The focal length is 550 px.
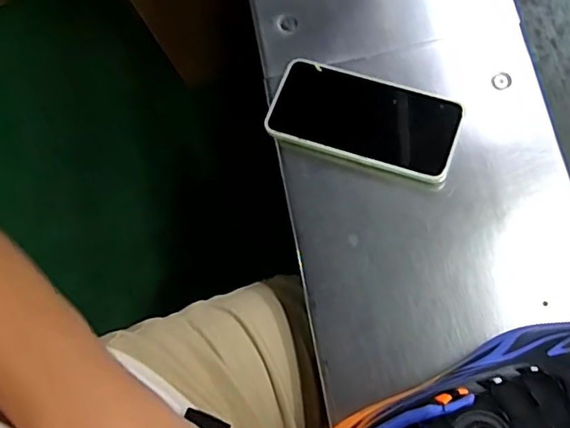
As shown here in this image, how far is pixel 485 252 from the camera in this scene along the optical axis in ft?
1.406

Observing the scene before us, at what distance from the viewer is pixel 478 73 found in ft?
1.571

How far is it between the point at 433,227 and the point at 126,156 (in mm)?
954

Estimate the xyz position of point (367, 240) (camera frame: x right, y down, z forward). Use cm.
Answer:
(7.0, 2.2, 44.6)

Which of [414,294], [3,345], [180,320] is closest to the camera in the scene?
[3,345]

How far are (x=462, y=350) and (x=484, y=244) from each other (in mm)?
90

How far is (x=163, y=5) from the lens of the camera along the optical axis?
3.798 ft

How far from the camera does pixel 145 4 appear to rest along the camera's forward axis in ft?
3.764

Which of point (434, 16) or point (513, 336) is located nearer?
point (513, 336)

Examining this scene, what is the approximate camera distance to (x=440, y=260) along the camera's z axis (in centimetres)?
43.3

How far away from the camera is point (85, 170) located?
1.273 m

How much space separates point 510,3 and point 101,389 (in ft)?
1.519

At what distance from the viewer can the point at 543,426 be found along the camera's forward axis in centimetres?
30.0

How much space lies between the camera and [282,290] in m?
0.524

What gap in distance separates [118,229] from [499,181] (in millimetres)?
969

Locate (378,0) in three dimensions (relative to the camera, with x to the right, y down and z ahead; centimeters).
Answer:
(9.2, -19.8, 52.5)

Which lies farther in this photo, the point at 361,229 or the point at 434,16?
the point at 434,16

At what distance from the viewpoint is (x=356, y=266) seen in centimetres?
44.1

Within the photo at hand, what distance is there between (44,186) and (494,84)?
3.419ft

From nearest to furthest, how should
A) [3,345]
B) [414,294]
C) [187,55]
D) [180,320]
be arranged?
[3,345], [414,294], [180,320], [187,55]

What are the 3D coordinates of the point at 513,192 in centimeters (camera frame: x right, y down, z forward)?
(19.6, -1.9, 44.5)

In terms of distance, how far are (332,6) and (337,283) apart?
10.50 inches
